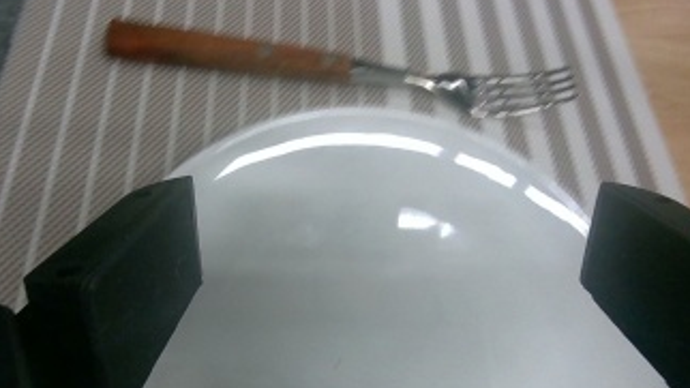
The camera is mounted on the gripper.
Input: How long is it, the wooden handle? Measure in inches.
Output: Roughly 3.9 inches
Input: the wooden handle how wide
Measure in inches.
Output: Roughly 0.6 inches
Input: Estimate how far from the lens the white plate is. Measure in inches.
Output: Roughly 6.5 inches
